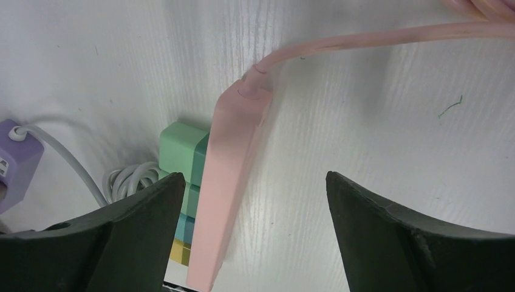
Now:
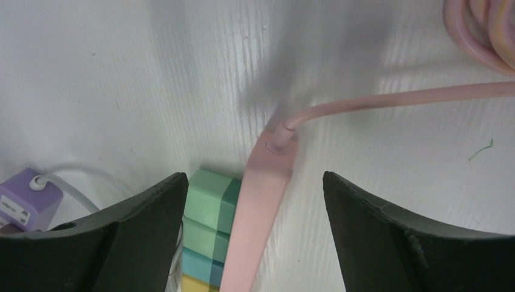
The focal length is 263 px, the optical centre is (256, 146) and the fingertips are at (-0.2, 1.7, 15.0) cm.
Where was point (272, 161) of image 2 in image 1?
[242, 104]
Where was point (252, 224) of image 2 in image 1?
[223, 177]
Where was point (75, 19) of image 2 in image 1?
out of view
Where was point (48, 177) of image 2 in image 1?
[28, 128]
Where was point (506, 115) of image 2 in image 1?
[476, 67]
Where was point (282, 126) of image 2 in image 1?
[254, 69]
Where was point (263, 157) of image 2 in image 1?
[232, 101]
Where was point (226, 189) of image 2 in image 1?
[200, 141]
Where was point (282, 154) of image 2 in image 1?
[254, 99]
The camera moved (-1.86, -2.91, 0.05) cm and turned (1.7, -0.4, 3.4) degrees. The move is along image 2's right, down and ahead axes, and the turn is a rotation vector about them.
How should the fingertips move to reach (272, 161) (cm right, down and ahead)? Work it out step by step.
Same point in image 1: (242, 104)
Lens distortion: small
Corrected for the turn = (242, 104) rotated by (-1.7, 0.4, -3.4) degrees = (242, 113)
Parallax in y = 113 - 161 = -48 px
Pixels from centre = 113 - 146 = -33 px
Depth = (focal length · move down - pixels from centre · move ahead) / parallax = (263 · (-2.91) - (-33) · 0.05) / (-48) = (-765.33 - (-1.65)) / (-48) = -763.68 / (-48) = 15.9 cm
Right of the camera = (x - centre x) · depth / focal length = (272 - 256) · 15.9 / 263 = 1.0 cm
Down from the camera = (y - centre y) · depth / focal length = (161 - 146) · 15.9 / 263 = 0.9 cm
Offset = (right, down, depth) - fingertips = (1.0, 0.9, 15.9) - (-0.2, 1.7, 15.0) = (1.2, -0.8, 0.9) cm
Between the fingers? maybe
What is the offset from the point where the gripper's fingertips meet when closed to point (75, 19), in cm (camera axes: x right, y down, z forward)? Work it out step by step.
Same point in image 1: out of view, so can't triangulate
Estimated depth ≈ 18.4 cm
Right of the camera ≈ -12.8 cm
Down from the camera ≈ -9.0 cm
Offset = (right, down, depth) - fingertips = (-12.8, -9.0, 18.4) - (-0.2, 1.7, 15.0) = (-12.6, -10.7, 3.4) cm
Between the fingers? no
